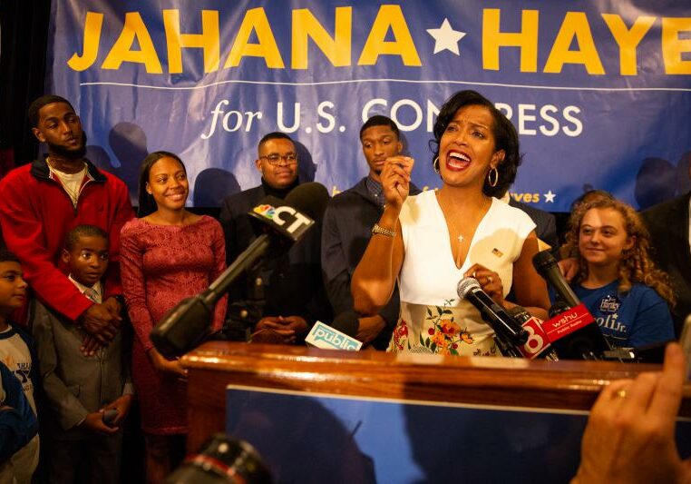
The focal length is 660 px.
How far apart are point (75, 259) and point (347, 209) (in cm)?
141

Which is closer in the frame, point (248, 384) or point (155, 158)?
point (248, 384)

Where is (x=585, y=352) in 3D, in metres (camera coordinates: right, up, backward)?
(0.55, -0.25, -1.50)

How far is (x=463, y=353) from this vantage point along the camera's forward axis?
83.6 inches

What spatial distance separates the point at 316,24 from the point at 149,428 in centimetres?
241

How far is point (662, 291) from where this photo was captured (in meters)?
2.93

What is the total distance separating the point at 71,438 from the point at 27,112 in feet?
6.68

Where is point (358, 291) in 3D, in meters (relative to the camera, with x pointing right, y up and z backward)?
(0.04, -0.16, -2.10)

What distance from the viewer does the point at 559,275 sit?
1.68 m

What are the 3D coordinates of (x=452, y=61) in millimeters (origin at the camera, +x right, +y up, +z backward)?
(619, 1040, -3785)

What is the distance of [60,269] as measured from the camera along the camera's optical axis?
336cm

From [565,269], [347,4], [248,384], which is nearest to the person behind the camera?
[248,384]

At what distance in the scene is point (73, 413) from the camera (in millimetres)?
3096

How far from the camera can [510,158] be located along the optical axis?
2379 mm

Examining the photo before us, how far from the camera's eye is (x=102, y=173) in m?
3.58

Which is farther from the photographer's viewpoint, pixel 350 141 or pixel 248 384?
pixel 350 141

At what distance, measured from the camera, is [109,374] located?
3270 mm

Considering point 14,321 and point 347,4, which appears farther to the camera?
point 347,4

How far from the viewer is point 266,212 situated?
128cm

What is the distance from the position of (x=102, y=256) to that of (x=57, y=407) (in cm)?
74

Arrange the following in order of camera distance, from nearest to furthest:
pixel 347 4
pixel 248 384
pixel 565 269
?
pixel 248 384
pixel 565 269
pixel 347 4

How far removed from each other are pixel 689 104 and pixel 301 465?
343 centimetres

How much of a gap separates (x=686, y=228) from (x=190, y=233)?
252 centimetres
